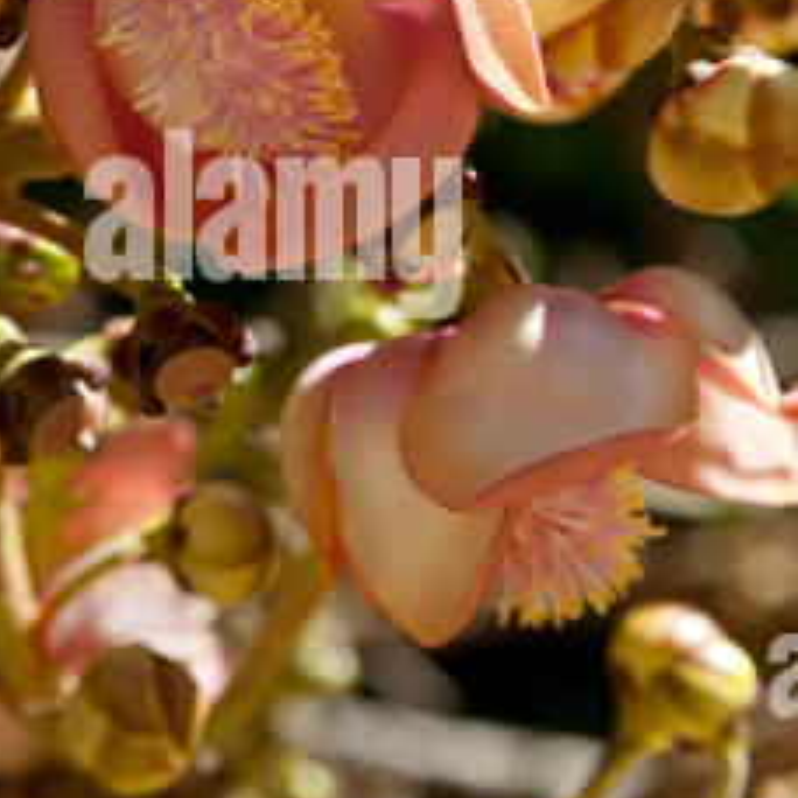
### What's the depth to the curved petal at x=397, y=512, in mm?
The estimated depth of the curved petal at x=397, y=512 from the camera is 415 mm.

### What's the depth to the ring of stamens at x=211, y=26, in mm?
The estimated depth of the ring of stamens at x=211, y=26 from the camera is 414 mm.

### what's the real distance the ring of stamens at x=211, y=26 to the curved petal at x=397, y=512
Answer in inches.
The ring of stamens at x=211, y=26 and the curved petal at x=397, y=512 are 2.5 in apart.

